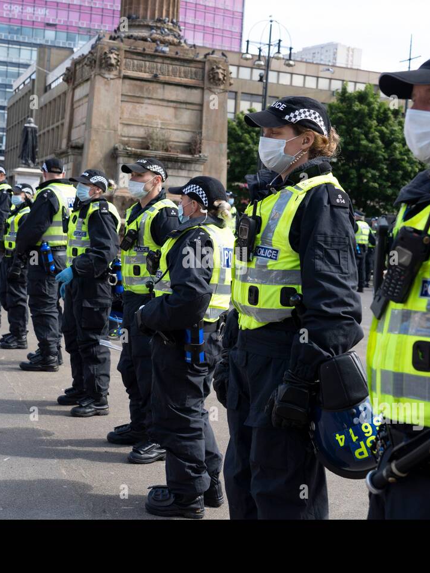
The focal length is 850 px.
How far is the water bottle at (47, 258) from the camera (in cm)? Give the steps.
Endpoints: (43, 241), (52, 274)
Real size ≈ 39.5 cm
Apparent size = √((52 − 43)² + (274 − 241)²) = 34 px
Depth = focal length × real size ÷ apparent size = 850 × 39.5 ÷ 34 = 987.5 cm
